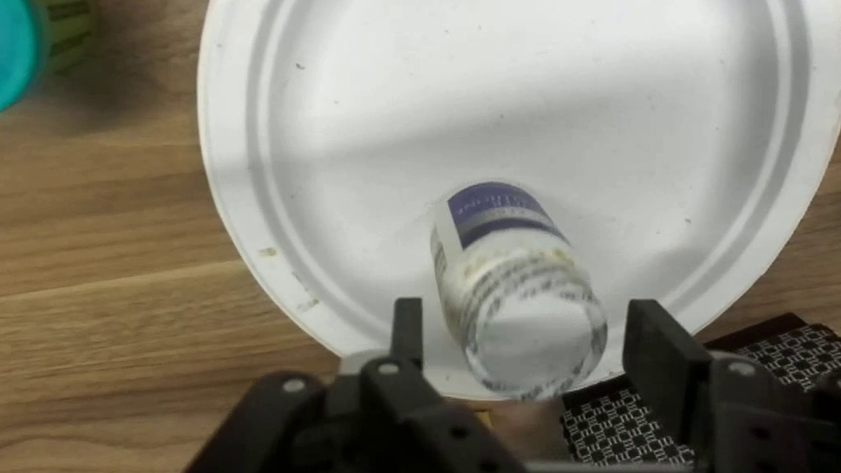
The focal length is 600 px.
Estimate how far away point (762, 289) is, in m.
0.257
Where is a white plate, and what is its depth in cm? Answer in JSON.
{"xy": [529, 101], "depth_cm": 21.8}
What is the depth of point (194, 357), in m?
0.262
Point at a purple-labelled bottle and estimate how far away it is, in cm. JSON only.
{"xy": [500, 260], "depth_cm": 16.5}
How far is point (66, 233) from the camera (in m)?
0.235
